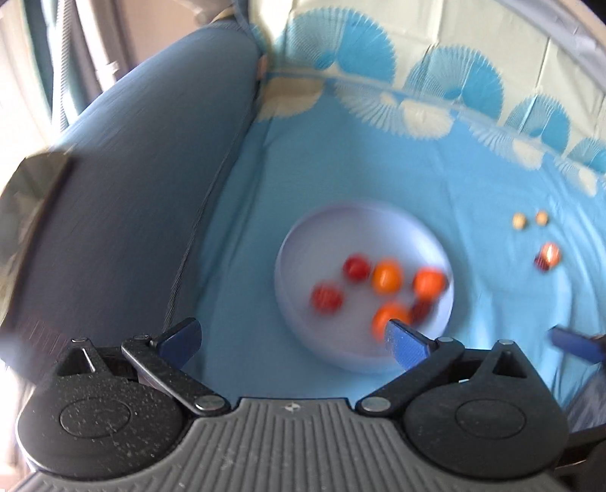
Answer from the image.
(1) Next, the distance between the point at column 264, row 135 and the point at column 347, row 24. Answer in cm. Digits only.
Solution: 30.9
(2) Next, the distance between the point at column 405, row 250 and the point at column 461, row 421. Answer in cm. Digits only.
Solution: 29.9
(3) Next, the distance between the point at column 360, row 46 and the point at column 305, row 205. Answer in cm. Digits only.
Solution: 40.2
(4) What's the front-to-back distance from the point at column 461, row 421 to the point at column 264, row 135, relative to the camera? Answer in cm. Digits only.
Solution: 40.6
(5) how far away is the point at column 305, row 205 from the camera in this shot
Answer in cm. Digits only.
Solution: 36.3
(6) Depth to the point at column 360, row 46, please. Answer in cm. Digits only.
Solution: 46.2
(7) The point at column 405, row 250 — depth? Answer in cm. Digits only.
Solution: 32.7
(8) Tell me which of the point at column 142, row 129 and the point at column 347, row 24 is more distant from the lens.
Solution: point at column 347, row 24
